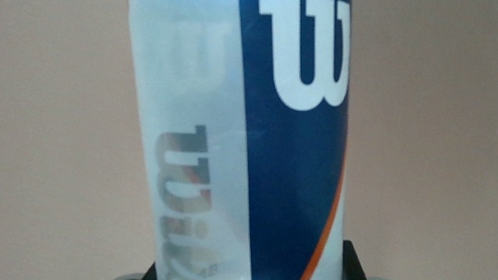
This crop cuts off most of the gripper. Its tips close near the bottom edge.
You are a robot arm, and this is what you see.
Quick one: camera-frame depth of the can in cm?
Around 9.4 centimetres.
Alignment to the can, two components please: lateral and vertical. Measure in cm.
0.1 centimetres to the left, 7.1 centimetres up.
